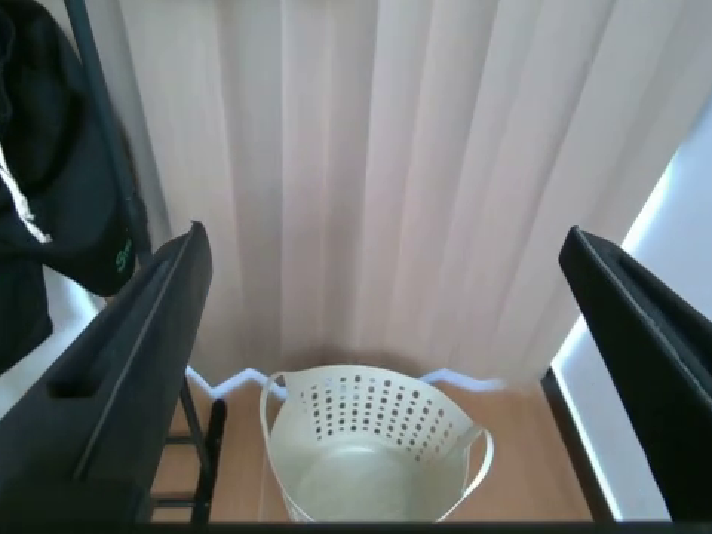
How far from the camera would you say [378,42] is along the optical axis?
785mm

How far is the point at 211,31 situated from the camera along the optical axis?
75.0 centimetres

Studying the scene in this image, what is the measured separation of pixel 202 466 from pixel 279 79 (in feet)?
2.990

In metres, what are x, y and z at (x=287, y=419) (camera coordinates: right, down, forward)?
(-0.163, 0.362, 1.148)

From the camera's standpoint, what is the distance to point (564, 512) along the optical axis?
1.188 metres

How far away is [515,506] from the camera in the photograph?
1201 millimetres

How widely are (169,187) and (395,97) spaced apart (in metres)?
0.472

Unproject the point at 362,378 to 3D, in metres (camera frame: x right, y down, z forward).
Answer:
(0.017, 0.277, 1.195)

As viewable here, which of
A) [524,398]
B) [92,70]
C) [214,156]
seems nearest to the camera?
[92,70]

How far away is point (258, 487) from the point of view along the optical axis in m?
1.173

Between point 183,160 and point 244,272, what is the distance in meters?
0.319

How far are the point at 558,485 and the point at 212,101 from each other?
1218mm

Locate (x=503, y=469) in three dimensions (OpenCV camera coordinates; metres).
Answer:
(0.390, 0.534, 1.268)

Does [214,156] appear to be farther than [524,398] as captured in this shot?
No

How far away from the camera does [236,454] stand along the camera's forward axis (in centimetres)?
122.8

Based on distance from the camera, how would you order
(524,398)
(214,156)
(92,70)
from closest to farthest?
(92,70) → (214,156) → (524,398)

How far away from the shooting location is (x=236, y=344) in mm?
1287

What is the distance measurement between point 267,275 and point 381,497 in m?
0.602

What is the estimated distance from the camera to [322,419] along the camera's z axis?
1.198m

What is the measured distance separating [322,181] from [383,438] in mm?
681

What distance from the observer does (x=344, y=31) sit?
2.521 feet

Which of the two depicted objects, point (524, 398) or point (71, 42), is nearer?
point (71, 42)

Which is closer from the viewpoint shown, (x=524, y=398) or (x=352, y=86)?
(x=352, y=86)
